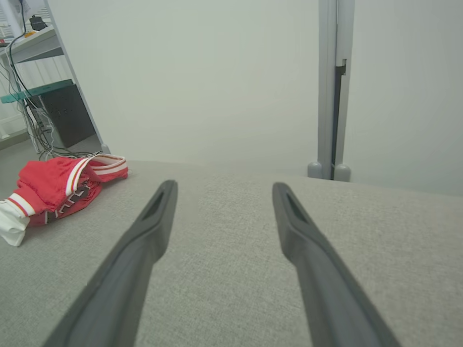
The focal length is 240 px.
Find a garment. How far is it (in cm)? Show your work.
Position in the image: (61, 181)
Edges: (40, 162), (70, 214)
Size in the image = √((70 - 40)² + (214 - 162)²) = 60 px
Real size ≈ 9.4 cm
Distance from the camera = focal length × real size / size in the image = 240 × 9.4 / 60 = 37.6 cm
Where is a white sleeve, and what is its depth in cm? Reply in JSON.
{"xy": [8, 219], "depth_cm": 32.7}
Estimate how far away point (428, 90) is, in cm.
47.2
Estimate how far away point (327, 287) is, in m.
0.063
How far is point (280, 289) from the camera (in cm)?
21.0
